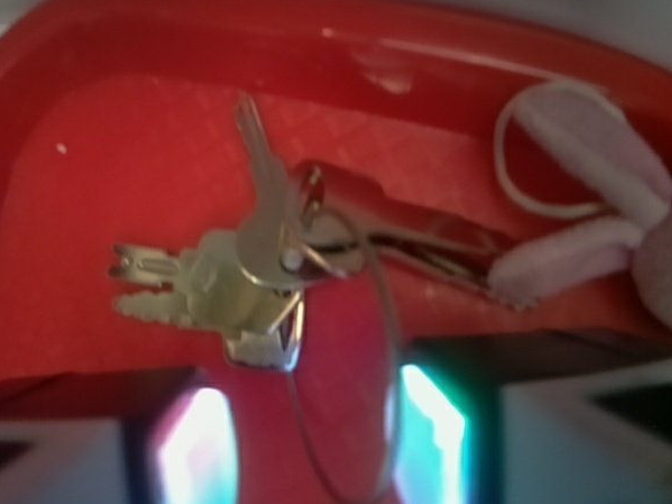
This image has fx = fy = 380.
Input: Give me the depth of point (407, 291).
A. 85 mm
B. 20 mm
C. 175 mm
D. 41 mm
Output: A
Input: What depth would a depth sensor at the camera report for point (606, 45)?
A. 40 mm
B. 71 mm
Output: B
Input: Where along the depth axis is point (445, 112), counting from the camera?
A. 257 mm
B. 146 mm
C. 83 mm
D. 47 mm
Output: C
